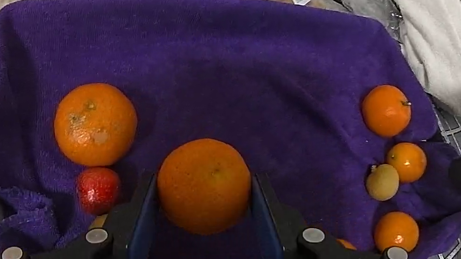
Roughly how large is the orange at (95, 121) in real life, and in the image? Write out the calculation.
True span ≈ 3.9 cm
Edge pixels: (95, 83), (95, 166)
Span in pixels = 166 − 83 = 83 px
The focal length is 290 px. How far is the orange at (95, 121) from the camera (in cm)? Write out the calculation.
Distance from the camera = focal length × true span / span in pixels = 290 × 3.9 / 83 = 13.6 cm
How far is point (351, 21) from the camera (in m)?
0.232
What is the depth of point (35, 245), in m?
0.103
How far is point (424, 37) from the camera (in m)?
0.266
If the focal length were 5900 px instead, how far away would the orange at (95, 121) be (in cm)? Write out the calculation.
Distance from the camera = focal length × true span / span in pixels = 5900 × 3.9 / 83 = 277.2 cm
